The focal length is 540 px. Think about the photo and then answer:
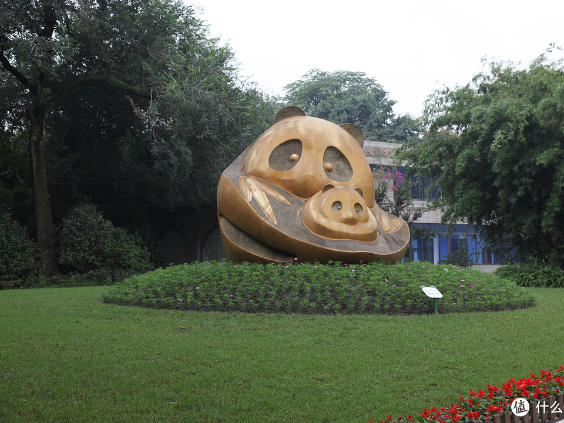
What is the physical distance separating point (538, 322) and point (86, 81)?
585 inches

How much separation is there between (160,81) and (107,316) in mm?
10442

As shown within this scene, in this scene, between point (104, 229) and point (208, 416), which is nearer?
point (208, 416)

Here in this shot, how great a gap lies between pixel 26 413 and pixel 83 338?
2640 millimetres

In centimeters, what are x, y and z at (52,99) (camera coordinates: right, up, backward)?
(-720, 351, -1711)

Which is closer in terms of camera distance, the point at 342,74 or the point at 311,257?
the point at 311,257

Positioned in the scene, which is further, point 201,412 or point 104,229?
point 104,229

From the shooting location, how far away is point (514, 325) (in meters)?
7.60

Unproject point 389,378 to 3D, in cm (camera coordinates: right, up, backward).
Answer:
(101, -157, -505)

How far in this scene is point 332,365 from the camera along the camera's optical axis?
5.45m

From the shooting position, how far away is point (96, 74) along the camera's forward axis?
1872 cm

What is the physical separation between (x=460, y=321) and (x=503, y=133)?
30.9 ft

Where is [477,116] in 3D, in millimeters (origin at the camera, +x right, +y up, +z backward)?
(5989, 2927, -16436)

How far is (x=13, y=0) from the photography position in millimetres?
14953

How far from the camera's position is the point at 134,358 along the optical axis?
5750mm

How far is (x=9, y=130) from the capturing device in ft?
61.4

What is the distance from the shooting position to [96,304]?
33.0 feet

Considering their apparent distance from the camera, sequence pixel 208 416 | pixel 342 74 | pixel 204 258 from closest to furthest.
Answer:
pixel 208 416 < pixel 204 258 < pixel 342 74

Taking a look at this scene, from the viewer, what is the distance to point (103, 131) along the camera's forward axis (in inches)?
818

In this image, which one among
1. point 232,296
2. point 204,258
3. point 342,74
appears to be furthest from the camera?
point 342,74

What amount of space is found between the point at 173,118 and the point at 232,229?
23.3 ft

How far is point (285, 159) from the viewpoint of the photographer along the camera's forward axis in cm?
1131

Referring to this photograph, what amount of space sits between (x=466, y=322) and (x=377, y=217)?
4.49 meters
